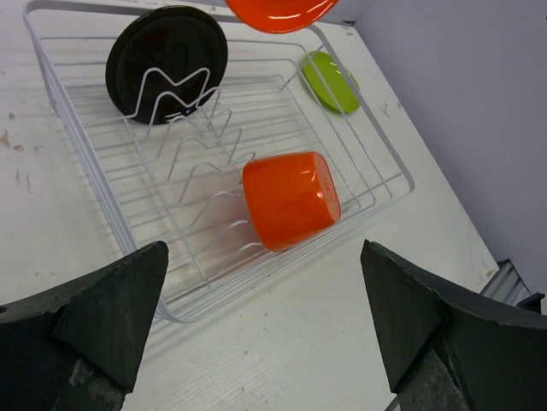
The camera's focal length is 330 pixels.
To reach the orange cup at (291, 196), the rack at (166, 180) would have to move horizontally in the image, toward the right.
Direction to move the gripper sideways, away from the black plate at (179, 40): right.
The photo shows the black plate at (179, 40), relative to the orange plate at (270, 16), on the left.
